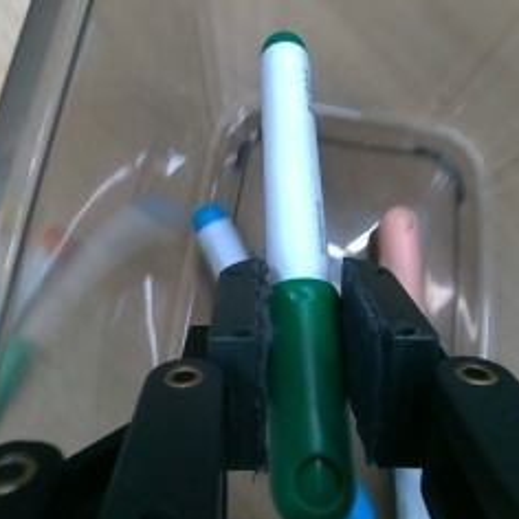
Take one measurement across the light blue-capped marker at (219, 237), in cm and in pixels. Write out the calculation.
Physical span ≈ 1.6 cm
Opposite edges: (201, 247), (237, 229)
Apparent span = √((237 − 201)² + (247 − 229)²) = 40 px
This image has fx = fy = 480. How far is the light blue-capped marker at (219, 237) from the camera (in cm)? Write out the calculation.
Depth = focal length × physical span ÷ apparent span = 480 × 1.6 ÷ 40 = 19.2 cm
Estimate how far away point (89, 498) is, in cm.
6.1
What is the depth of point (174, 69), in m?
0.225
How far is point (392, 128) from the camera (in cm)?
22.5
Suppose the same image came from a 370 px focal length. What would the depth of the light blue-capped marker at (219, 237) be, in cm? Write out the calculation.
Depth = focal length × physical span ÷ apparent span = 370 × 1.6 ÷ 40 = 14.8 cm
